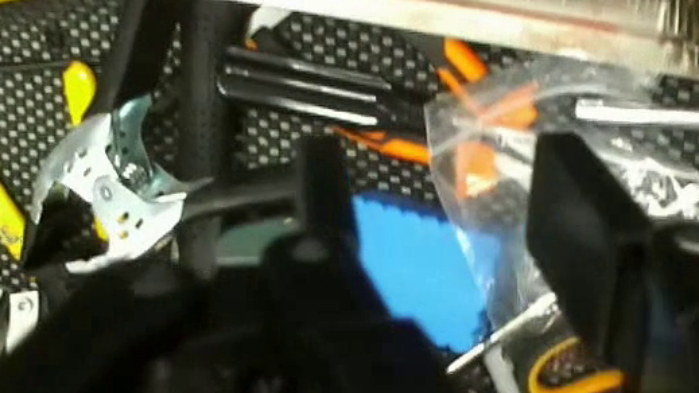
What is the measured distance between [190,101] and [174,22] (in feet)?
0.11

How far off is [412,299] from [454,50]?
93 mm

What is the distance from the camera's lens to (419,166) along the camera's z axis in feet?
1.21

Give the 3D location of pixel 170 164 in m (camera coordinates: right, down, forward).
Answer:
(-0.074, -0.013, 0.404)

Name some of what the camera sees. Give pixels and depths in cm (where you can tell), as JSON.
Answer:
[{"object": "clear plastic bag", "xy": [501, 225]}, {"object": "blue block", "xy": [424, 267], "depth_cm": 36.3}]

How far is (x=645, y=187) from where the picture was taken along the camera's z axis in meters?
0.36

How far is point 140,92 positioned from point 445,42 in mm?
116

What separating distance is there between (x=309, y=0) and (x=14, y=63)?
0.469 ft

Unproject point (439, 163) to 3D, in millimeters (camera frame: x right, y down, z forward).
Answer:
(32, -12, 347)

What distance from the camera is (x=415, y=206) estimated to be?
0.36m

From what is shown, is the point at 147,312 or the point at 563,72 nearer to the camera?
the point at 147,312

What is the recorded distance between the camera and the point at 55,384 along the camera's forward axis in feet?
0.34

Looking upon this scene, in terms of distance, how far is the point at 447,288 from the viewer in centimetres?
36.2

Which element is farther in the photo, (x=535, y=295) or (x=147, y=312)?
(x=535, y=295)

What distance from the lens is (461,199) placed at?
1.142 feet

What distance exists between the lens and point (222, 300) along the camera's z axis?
0.12 m

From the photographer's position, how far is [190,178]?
15.06 inches
